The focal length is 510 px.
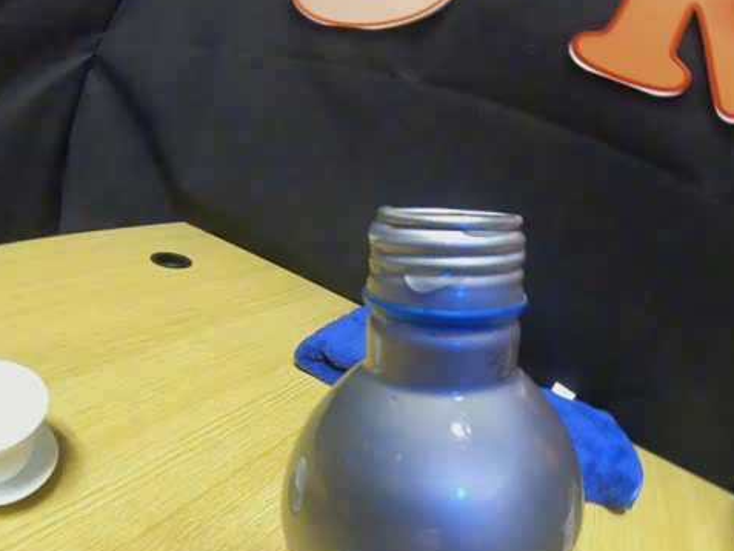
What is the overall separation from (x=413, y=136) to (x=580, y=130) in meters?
0.148

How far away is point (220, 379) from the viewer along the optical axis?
31.1cm

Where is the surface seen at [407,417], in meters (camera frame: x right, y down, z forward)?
(0.006, 0.024, 0.072)

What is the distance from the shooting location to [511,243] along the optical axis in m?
0.073

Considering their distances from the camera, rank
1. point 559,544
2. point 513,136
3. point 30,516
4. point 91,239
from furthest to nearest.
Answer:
point 91,239 > point 513,136 > point 30,516 > point 559,544

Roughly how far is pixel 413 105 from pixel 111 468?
1.284 ft

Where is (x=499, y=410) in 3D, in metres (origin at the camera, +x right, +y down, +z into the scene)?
(0.021, 0.024, 0.073)

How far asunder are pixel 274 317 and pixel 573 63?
1.138 ft

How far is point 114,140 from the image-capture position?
0.589 meters

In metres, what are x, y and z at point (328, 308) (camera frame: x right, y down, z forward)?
(-0.037, 0.035, 0.468)

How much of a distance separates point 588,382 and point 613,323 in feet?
0.217

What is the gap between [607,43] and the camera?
0.315 metres

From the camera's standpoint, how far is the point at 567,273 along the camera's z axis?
1.250ft

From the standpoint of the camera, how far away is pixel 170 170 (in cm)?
60.5

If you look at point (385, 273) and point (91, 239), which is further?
point (91, 239)

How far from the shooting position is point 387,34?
418 millimetres

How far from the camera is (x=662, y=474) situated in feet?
1.103

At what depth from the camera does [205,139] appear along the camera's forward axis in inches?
22.65

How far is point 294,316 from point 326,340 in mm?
93

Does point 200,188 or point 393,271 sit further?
point 200,188

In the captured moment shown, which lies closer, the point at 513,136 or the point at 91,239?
the point at 513,136

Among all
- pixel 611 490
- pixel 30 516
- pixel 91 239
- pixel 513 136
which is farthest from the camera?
pixel 91 239

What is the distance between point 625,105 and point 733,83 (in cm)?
9.2
